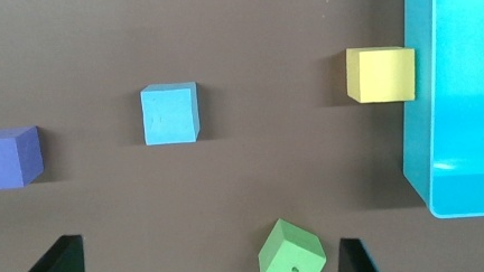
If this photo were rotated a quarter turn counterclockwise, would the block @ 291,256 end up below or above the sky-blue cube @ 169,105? above
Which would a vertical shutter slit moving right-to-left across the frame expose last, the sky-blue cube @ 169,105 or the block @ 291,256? the sky-blue cube
